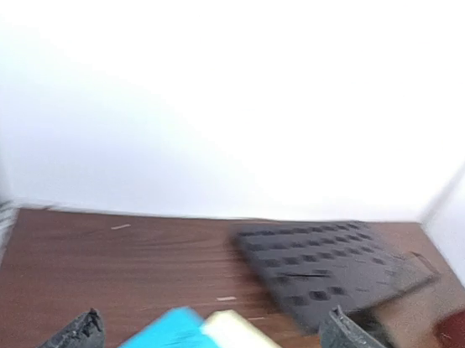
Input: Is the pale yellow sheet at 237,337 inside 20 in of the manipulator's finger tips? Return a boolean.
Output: true
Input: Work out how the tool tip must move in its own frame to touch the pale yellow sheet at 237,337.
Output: right: 1.4 in, down: 10.1 in, forward: 6.7 in
